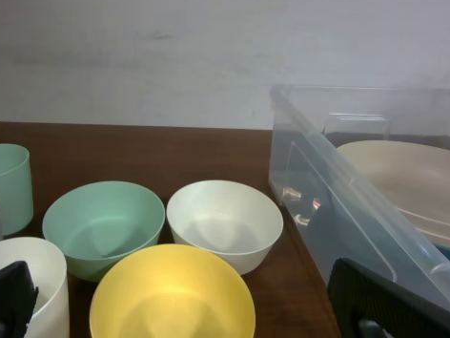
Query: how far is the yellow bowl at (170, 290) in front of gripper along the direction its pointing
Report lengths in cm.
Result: Approximately 13.4 centimeters.
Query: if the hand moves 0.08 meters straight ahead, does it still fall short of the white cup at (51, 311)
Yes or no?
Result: no
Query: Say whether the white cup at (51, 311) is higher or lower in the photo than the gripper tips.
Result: In the photo, the white cup at (51, 311) appears lower than the gripper tips.
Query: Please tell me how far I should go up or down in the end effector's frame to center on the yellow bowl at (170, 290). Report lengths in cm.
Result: It's 15.5 centimeters down.
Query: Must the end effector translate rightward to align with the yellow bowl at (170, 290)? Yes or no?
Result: no
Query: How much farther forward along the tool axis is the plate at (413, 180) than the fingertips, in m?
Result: Approximately 0.289 meters.
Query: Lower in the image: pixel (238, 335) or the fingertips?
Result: Pixel (238, 335) is lower in the image.
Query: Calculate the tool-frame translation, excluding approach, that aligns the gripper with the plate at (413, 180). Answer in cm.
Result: Aligning the claw with the plate at (413, 180) in the gripper's own frame takes 30.4 centimeters to the right and 12.4 centimeters down.
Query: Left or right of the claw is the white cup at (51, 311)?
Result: Left, that's it.
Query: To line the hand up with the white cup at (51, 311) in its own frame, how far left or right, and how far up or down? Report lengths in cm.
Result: You'd move 8.0 centimeters to the left and 8.7 centimeters down.
